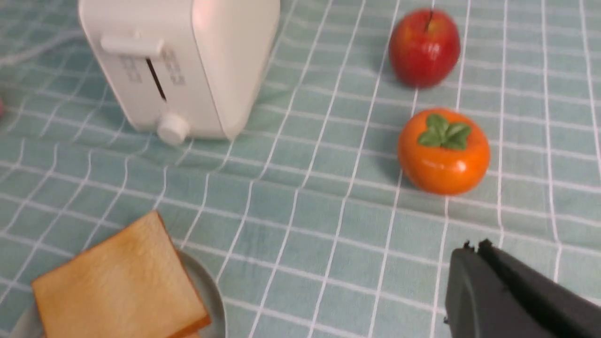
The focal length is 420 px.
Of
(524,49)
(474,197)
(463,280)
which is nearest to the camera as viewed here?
(463,280)

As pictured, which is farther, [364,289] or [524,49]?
[524,49]

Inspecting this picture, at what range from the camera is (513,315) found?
0.08 meters

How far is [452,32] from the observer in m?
0.47

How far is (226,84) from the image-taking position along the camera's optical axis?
417 mm

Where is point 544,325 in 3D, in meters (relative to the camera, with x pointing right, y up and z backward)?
(0.044, -0.028, -0.081)

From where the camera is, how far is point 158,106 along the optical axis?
437mm

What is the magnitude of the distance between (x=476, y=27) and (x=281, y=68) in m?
0.27

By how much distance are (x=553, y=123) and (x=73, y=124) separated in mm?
567

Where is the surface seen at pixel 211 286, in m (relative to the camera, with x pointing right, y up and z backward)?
(-0.087, -0.097, -0.377)

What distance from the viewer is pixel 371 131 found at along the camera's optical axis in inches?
19.16

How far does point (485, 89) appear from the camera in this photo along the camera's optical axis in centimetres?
50.7

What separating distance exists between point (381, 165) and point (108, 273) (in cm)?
28.1

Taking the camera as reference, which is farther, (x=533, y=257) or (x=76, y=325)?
(x=533, y=257)

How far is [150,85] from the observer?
414mm

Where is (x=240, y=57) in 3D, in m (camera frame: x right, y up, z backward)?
(-0.072, 0.123, -0.440)

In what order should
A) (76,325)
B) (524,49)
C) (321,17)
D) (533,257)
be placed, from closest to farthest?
(76,325)
(533,257)
(524,49)
(321,17)

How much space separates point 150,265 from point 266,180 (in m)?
0.15

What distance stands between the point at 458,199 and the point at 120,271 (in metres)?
0.32

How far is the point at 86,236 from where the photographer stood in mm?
436

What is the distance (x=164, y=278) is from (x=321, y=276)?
0.14 metres

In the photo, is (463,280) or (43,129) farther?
(43,129)

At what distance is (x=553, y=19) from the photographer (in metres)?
0.57
